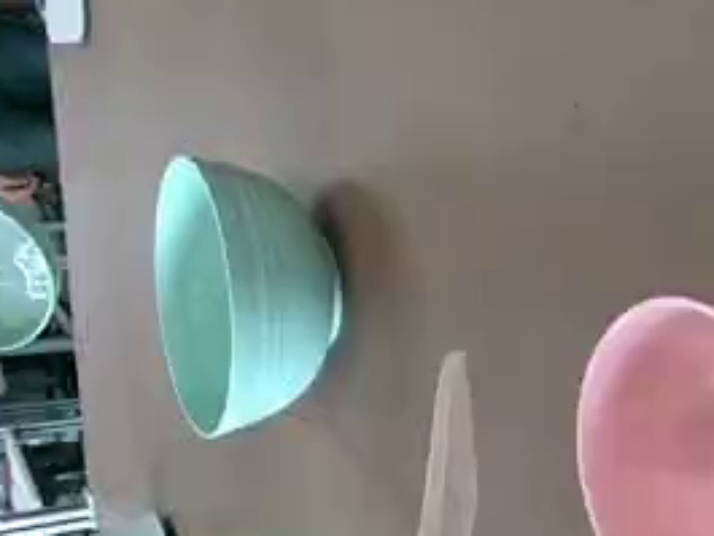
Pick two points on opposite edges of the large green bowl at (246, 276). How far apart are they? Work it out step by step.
Actual span ≈ 16.8 cm
Edges: (238, 171), (259, 420)
Span in the image = √((259 − 238)² + (420 − 171)²) = 250 px
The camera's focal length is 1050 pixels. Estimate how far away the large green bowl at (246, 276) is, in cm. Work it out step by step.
Depth = focal length × actual span / span in the image = 1050 × 16.8 / 250 = 70.6 cm
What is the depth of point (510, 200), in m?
0.542
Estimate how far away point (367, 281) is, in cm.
71.3
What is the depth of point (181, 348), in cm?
81.6
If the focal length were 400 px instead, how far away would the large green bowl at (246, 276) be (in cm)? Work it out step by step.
Depth = focal length × actual span / span in the image = 400 × 16.8 / 250 = 26.9 cm
